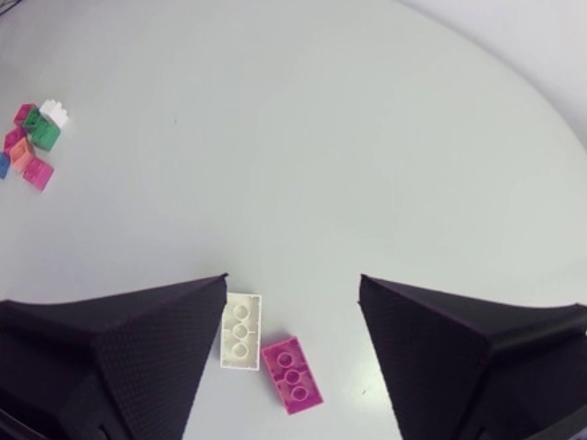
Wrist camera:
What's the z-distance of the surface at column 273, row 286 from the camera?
Approximately 0.268m.
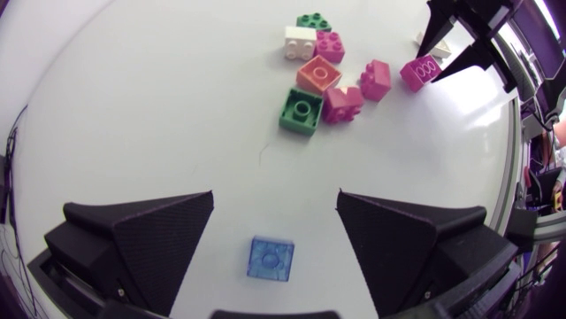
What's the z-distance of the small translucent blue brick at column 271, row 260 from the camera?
Approximately 0.135m.
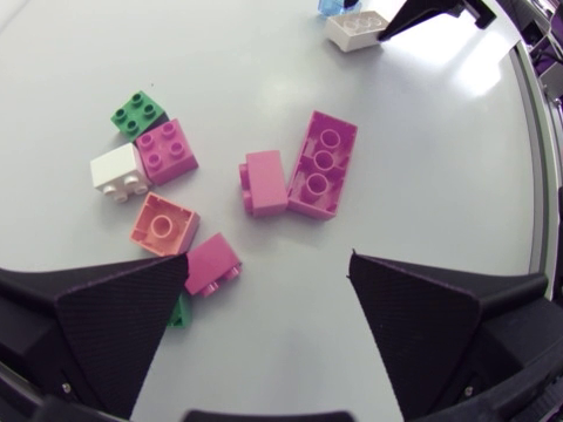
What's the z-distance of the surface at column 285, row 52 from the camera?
Approximately 0.199m.
